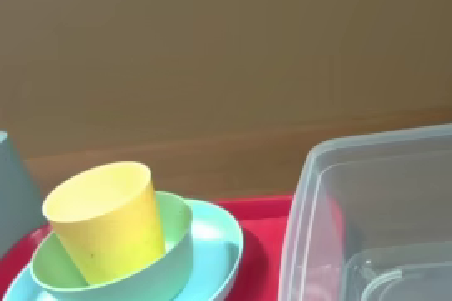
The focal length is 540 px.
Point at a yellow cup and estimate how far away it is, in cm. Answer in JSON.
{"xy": [102, 210], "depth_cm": 35.2}
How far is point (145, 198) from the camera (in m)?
0.359
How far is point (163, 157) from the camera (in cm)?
62.8
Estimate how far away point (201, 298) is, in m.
0.375
